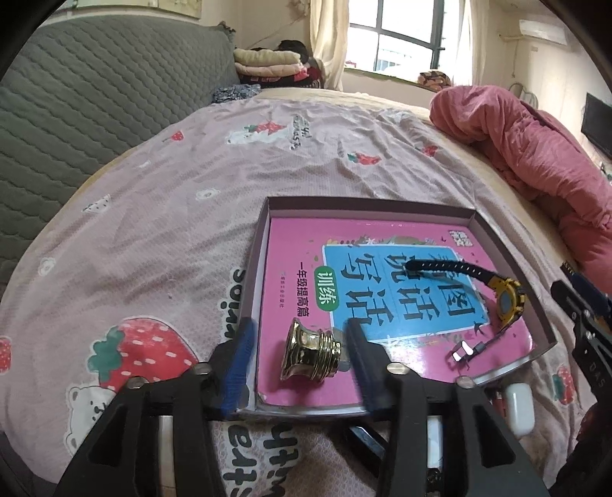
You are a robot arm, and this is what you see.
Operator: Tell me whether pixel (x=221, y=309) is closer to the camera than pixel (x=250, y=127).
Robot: yep
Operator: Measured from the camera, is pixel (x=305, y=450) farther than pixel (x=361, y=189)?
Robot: nope
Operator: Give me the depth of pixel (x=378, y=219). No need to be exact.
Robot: 29cm
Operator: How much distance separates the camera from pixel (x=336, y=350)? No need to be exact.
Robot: 14cm
